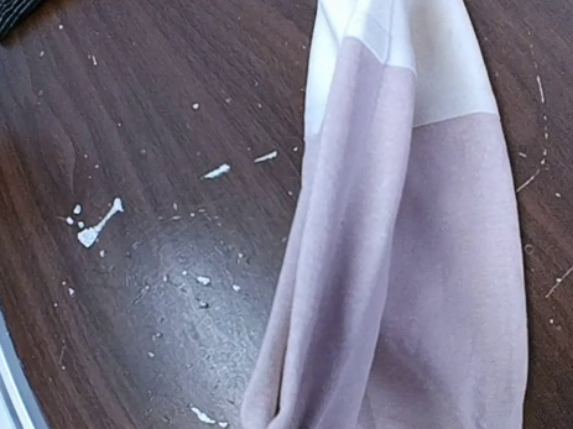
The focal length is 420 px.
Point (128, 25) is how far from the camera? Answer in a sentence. The photo places point (128, 25) at a depth of 8.5 in.
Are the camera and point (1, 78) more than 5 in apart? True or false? true
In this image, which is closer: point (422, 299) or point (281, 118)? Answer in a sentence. Between point (422, 299) and point (281, 118), the one closer to the camera is point (422, 299).
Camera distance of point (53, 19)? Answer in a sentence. The photo places point (53, 19) at a depth of 9.5 in.
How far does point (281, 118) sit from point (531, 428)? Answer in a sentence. The distance of point (531, 428) from point (281, 118) is about 6.2 in.
